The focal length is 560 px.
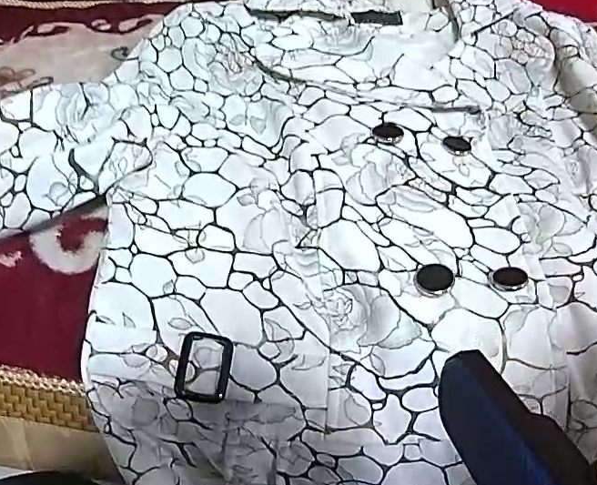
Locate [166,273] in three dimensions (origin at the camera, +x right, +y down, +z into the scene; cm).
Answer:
(-8.2, 2.0, 34.0)

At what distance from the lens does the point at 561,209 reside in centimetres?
36.9

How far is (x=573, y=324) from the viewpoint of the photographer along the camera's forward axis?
31.4cm

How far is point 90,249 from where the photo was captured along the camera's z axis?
37.1 cm

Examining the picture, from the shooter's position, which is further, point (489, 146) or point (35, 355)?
point (489, 146)

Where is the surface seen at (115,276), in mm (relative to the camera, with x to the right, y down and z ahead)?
(-115, 22, 341)

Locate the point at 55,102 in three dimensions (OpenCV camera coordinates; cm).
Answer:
(-20.3, -11.7, 42.7)

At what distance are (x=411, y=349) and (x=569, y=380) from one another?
102 mm

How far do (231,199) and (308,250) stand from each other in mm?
66

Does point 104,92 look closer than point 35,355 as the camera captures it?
No

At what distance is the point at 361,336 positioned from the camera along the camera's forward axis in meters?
0.326

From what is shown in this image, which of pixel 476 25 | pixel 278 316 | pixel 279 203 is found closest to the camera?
pixel 278 316

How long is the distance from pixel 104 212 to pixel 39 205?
51mm

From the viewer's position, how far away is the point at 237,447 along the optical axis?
0.314 meters

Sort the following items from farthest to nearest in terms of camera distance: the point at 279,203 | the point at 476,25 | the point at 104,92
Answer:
the point at 476,25 > the point at 104,92 > the point at 279,203

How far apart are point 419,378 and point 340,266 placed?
8.4 centimetres

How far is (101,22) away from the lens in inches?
24.10

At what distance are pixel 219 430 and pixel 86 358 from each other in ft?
0.300

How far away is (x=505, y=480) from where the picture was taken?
8.8 centimetres

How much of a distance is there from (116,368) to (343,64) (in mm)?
313

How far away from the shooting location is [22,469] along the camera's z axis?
0.390 m

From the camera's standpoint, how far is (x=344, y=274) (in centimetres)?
34.2

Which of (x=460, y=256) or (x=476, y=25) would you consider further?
(x=476, y=25)
